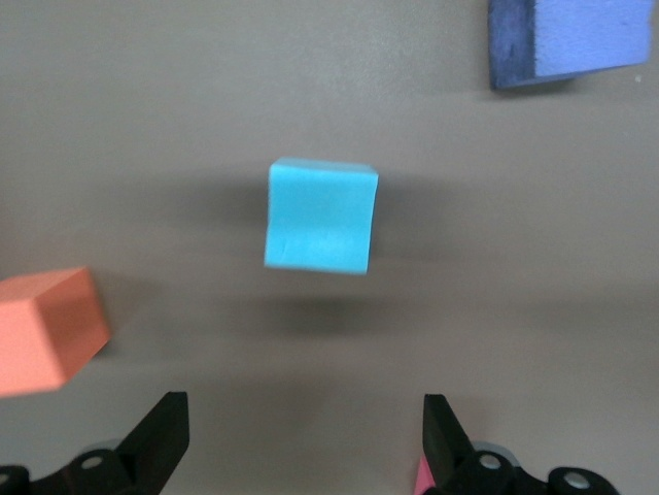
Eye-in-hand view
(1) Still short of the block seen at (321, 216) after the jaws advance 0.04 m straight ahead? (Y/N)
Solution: Y
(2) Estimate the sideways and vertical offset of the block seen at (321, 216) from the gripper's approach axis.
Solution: right 0.004 m, then up 0.077 m
